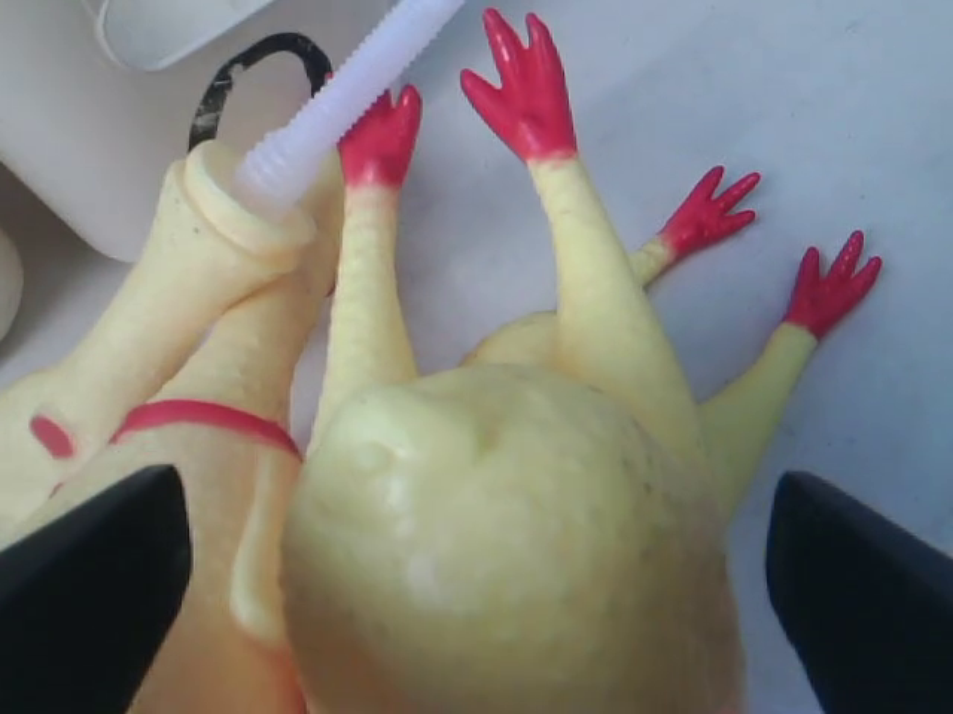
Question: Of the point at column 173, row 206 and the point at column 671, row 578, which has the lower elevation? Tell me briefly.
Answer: It's the point at column 173, row 206.

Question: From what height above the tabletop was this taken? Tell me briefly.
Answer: It's 23.7 centimeters up.

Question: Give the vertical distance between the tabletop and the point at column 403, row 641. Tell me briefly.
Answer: It's 12.8 centimeters up.

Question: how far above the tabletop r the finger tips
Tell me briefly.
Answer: The drop is 11.9 centimeters.

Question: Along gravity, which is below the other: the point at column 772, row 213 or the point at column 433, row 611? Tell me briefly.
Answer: It's the point at column 772, row 213.

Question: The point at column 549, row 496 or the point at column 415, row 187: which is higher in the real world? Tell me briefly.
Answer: It's the point at column 549, row 496.

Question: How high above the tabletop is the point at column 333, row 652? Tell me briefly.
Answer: Its height is 11.7 centimeters.

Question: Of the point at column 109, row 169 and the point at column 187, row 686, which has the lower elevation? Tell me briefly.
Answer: The point at column 109, row 169 is lower.

